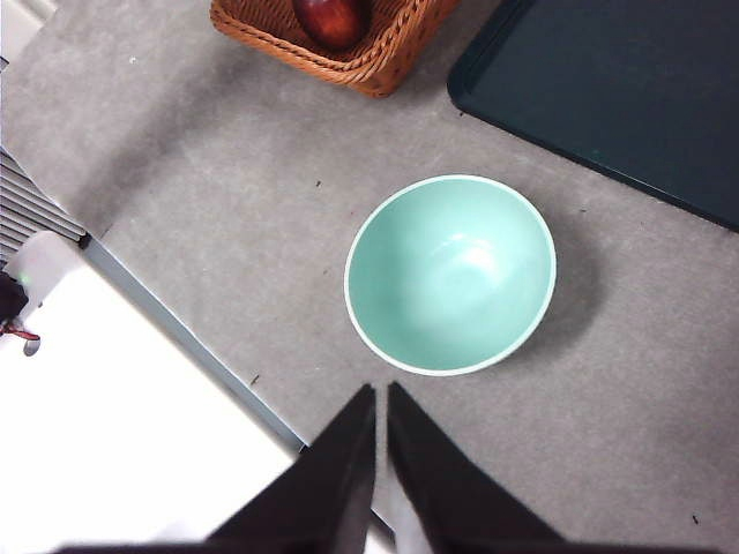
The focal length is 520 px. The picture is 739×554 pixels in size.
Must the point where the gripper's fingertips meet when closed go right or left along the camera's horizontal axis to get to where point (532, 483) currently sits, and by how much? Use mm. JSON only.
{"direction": "right", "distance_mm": 84}

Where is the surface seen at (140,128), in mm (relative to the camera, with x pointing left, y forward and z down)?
(233, 511, -144)

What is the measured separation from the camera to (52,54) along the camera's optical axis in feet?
2.014

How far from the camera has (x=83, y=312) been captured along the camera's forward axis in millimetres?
451

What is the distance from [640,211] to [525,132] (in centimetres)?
9.1

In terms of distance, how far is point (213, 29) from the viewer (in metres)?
0.526

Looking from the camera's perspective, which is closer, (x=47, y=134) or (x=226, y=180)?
(x=226, y=180)

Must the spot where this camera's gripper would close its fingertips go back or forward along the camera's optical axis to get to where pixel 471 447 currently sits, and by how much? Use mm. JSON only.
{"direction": "forward", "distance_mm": 183}

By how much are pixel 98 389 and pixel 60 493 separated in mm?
80

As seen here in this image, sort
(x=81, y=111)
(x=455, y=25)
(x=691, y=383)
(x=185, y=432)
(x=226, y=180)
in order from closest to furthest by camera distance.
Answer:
1. (x=691, y=383)
2. (x=185, y=432)
3. (x=455, y=25)
4. (x=226, y=180)
5. (x=81, y=111)

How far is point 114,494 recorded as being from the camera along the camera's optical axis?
378 mm

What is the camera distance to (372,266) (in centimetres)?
32.7

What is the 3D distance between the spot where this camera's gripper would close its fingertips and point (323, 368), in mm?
238

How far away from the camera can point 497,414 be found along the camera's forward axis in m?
0.308

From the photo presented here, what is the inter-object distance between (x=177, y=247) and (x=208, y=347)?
100mm

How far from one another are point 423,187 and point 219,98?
267mm

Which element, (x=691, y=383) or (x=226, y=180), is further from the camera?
(x=226, y=180)

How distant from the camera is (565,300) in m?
0.317

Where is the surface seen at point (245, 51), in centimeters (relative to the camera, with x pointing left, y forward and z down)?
(12.7, 49.7, -21.3)

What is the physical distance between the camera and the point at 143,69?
54.2cm

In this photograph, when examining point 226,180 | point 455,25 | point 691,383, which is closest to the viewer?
point 691,383

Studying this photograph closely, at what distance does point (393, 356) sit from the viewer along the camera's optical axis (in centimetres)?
28.4

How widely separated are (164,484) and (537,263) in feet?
0.964

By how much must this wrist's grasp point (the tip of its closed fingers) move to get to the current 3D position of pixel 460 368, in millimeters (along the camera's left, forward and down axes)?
(-41, 146, 19)

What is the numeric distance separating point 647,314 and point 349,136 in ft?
0.827

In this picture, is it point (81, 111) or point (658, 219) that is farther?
point (81, 111)

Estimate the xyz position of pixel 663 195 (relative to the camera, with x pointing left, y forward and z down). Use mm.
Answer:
(-170, 313, -48)
